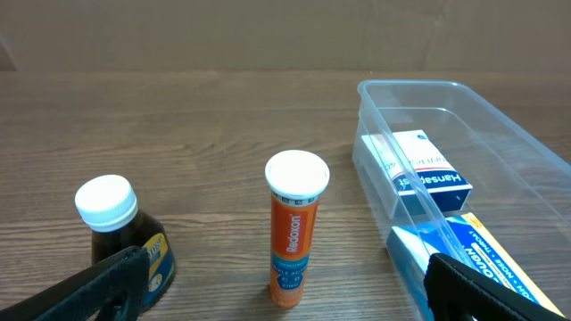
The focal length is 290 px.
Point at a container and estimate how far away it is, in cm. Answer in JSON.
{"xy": [518, 175], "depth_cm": 27.1}
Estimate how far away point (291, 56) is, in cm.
58.3
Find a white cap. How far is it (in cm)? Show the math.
Position in the image: (105, 199)
Edges: (94, 178), (119, 227)
Size in the image = sqrt((119 - 94)**2 + (227 - 178)**2) = 55 px
Real size ~ 3.4 cm
Depth = focal length * real size / size in the image = 290 * 3.4 / 55 = 17.9 cm
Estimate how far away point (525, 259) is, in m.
0.273
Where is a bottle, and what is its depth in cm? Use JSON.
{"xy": [123, 226], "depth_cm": 17.5}
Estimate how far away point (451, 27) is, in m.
0.581
